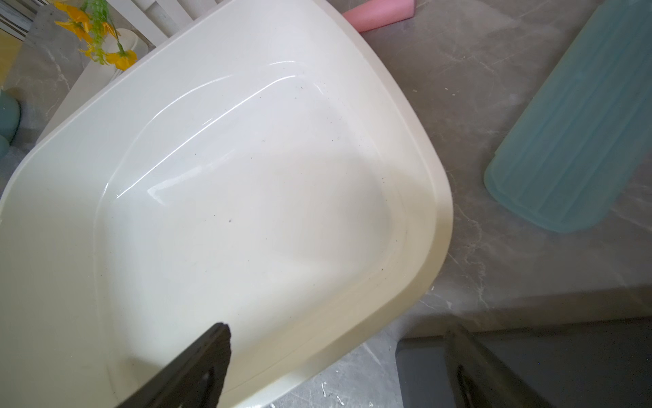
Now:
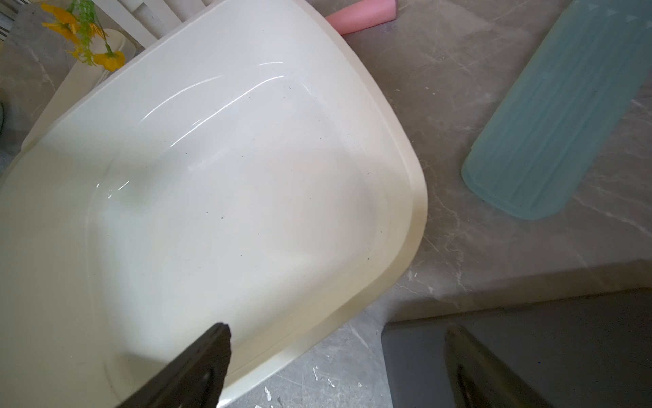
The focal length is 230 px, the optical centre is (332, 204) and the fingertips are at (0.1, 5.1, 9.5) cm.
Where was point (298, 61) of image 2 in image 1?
[311, 60]
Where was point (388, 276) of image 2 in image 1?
[409, 293]
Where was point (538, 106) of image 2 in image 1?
[571, 109]
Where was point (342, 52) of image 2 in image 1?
[359, 50]
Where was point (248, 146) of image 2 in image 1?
[258, 147]
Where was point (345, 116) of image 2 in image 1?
[359, 118]
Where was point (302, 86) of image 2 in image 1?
[314, 86]
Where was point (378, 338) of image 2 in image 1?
[392, 356]
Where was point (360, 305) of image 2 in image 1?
[377, 325]
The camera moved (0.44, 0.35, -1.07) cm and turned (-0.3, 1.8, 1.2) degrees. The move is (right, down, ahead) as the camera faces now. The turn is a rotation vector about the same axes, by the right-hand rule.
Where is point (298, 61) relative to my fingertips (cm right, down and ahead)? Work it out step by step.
Same point in image 1: (311, 60)
Lens distortion: small
With the camera's turn undone = (311, 60) rotated by (0.3, -1.8, -1.2) degrees = (301, 58)
Parallax in x = 301 - 298 = 3 px, too small to triangulate
Depth ≈ 23.9 cm
Right of the camera ≈ -3.5 cm
Down from the camera ≈ -13.9 cm
Offset = (right, down, depth) - fingertips = (-3.5, -13.9, 23.9) - (0.1, 5.1, 9.5) = (-3.6, -19.0, 14.4) cm
Between the fingers? no
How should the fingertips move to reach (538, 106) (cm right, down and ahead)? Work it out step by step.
Same point in image 1: (571, 109)
Lens distortion: small
With the camera's turn undone = (571, 109) rotated by (0.3, -1.8, -1.2) degrees = (555, 106)
Parallax in x = 555 - 538 = 17 px
Pixels from centre = 555 - 332 = 223 px
Depth = (focal length · move right - pixels from centre · move ahead) / parallax = (230 · 0.44 - 223 · (-1.07)) / 17 = (101.2 - (-238.61)) / 17 = 339.81 / 17 = 20.0 cm
Right of the camera ≈ 18.0 cm
Down from the camera ≈ -8.0 cm
Offset = (right, down, depth) - fingertips = (18.0, -8.0, 20.0) - (0.1, 5.1, 9.5) = (17.9, -13.1, 10.5) cm
Between the fingers? no
